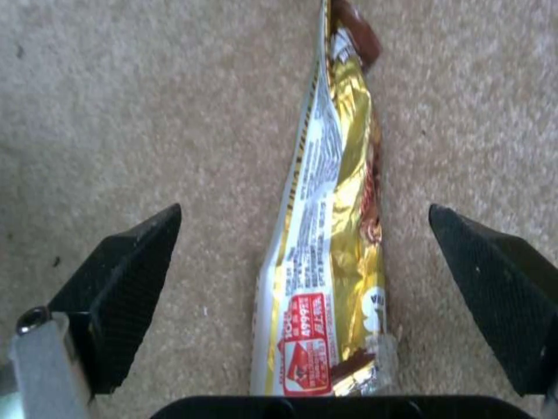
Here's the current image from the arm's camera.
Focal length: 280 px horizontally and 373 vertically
nearest to cam (the gold wrapper @ <331, 244>|point <231, 74>) = the gold wrapper @ <331, 244>
estimated depth of point <432, 308> = 14.9 centimeters
depth to point <275, 149> = 18.0 centimeters
farther from lens, point <35, 388> or point <250, 196> = point <250, 196>
measured depth of point <129, 326> = 8.2 centimeters
point-to-point distance point <275, 149>–the gold wrapper @ <331, 244> = 6.8 centimeters
distance camera to point <462, 187> = 16.1 centimeters
